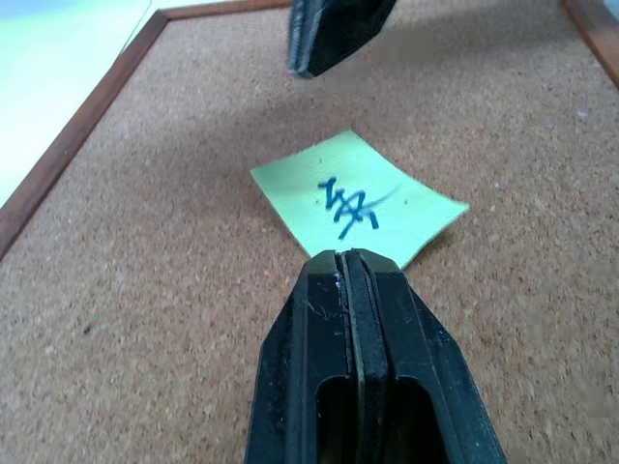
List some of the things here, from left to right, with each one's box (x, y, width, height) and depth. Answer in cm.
green sticky note: [251, 131, 218, 137], 15.5 cm
framed cork board: [561, 0, 58, 87], 20.3 cm

